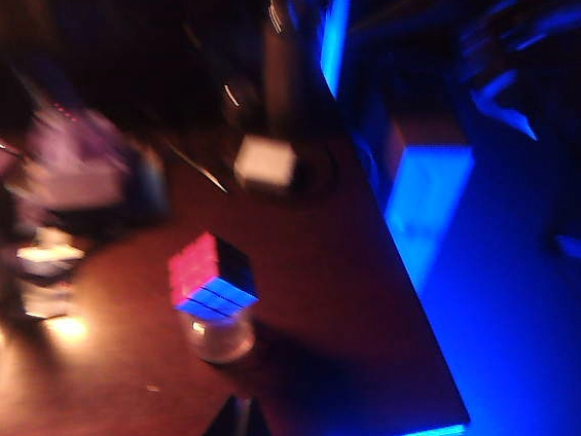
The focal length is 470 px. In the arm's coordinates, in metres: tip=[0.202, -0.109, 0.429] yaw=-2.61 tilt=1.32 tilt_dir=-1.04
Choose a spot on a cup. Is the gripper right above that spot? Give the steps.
Cup: at (220, 338)
Where the gripper would land: below the picture
Error right in the picture ≈ -0.062 m
Error up in the picture ≈ 0.229 m
Picture right, in the arm's axes = (cos(yaw), sin(yaw)) = (cos(-2.61), sin(-2.61)) = (-0.862, -0.507)
Picture up, in the arm's axes = (-sin(yaw), cos(yaw)) = (0.507, -0.862)
Move = error right × picture right + error up × picture up = -0.062 × (-0.862, -0.507) + 0.229 × (0.507, -0.862) = (0.170, -0.166) m
Goal = tip + move = (0.202, -0.109) + (0.170, -0.166) = (0.372, -0.275) m
Distance to move = √(0.170² + (-0.166)²) = 0.238 m
Lined up (within 0.02 m)? 0.238 ≥ 0.02, so no
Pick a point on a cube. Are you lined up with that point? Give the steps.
Cube: at (213, 276)
Where the gripper would land: below the picture
Error right in the picture ≈ -0.062 m
Error up in the picture ≈ 0.235 m
Picture right, in the arm's axes = (cos(yaw), sin(yaw)) = (cos(-2.61), sin(-2.61)) = (-0.862, -0.507)
Picture up, in the arm's axes = (-sin(yaw), cos(yaw)) = (0.507, -0.862)
Move = error right × picture right + error up × picture up = -0.062 × (-0.862, -0.507) + 0.235 × (0.507, -0.862) = (0.173, -0.171) m
Goal = tip + move = (0.202, -0.109) + (0.173, -0.171) = (0.375, -0.280) m
Distance to move = √(0.173² + (-0.171)²) = 0.243 m
Lined up (within 0.02 m)? 0.243 ≥ 0.02, so no
